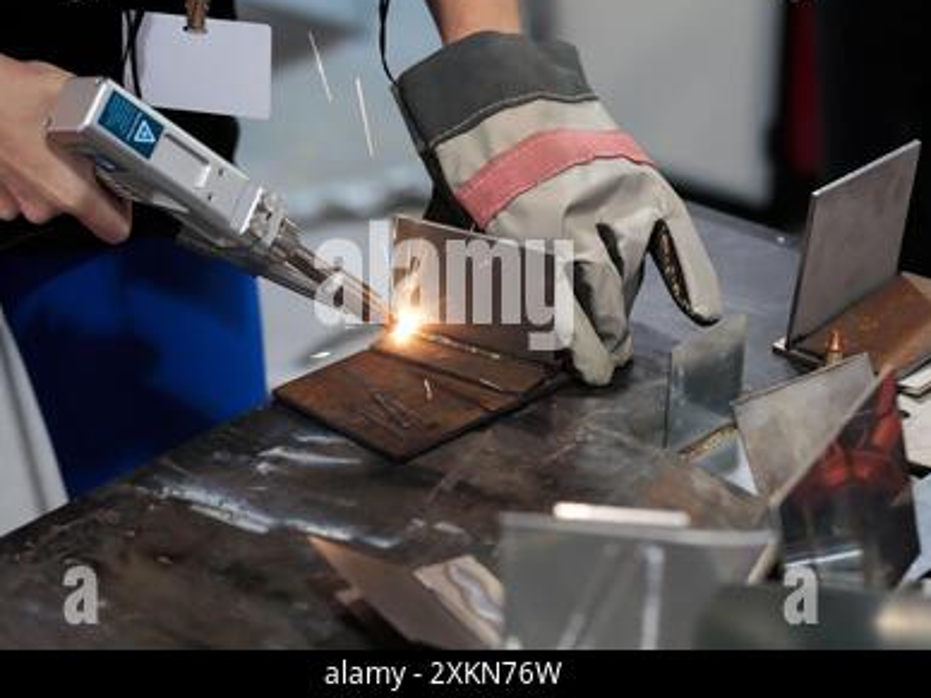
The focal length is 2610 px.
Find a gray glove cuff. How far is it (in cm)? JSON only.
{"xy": [485, 82], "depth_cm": 158.8}
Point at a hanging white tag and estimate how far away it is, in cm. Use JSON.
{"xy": [202, 65], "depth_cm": 158.3}
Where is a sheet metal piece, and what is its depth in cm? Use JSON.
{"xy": [615, 581], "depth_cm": 122.7}
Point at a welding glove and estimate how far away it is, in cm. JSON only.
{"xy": [555, 183], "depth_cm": 154.9}
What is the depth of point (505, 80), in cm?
158.8
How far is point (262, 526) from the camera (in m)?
1.426
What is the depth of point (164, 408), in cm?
177.3
